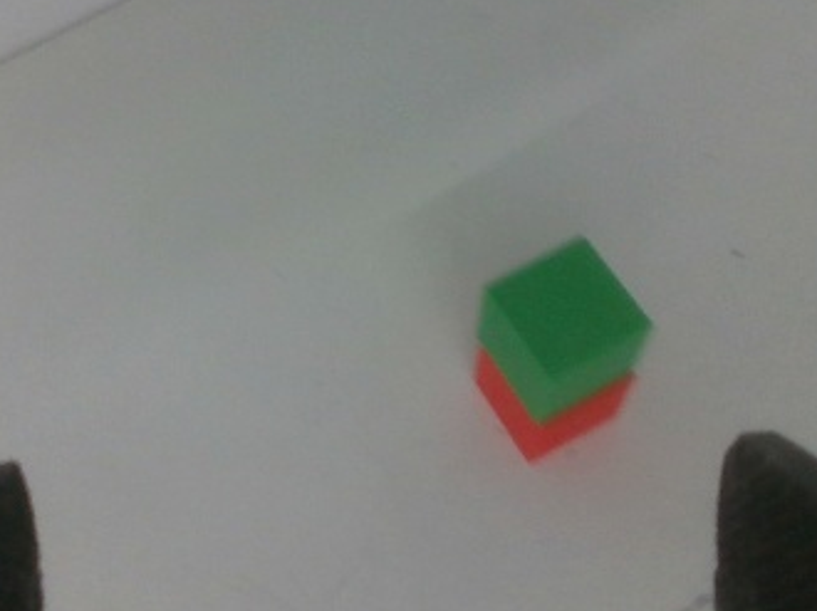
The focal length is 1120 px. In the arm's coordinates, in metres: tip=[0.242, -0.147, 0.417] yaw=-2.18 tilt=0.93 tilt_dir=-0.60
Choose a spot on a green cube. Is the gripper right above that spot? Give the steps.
Green cube: pixel (565, 325)
Spot straight below the gripper: below the image
Offset right in the image ≈ 0.074 m
Offset up in the image ≈ 0.170 m
Image right, in the arm's axes = (cos(yaw), sin(yaw)) = (cos(-2.18), sin(-2.18)) = (-0.572, -0.820)
Image up, in the arm's axes = (-sin(yaw), cos(yaw)) = (0.820, -0.572)
Move = offset right × image right + offset up × image up = 0.074 × (-0.572, -0.820) + 0.170 × (0.820, -0.572) = (0.097, -0.158) m
New position = tip + move = (0.242, -0.147) + (0.097, -0.158) = (0.339, -0.305) m
Length of the move = √(0.097² + (-0.158)²) = 0.185 m
Lined up (within 0.02 m)? 0.185 ≥ 0.02, so no
